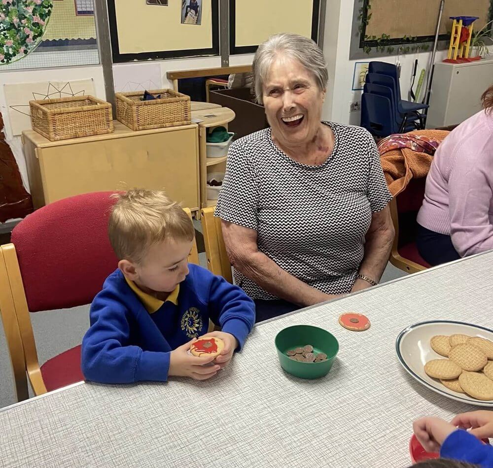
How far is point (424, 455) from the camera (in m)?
0.755
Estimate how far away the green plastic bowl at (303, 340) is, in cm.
98.4
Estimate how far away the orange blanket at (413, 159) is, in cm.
184.3
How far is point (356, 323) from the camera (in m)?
1.077
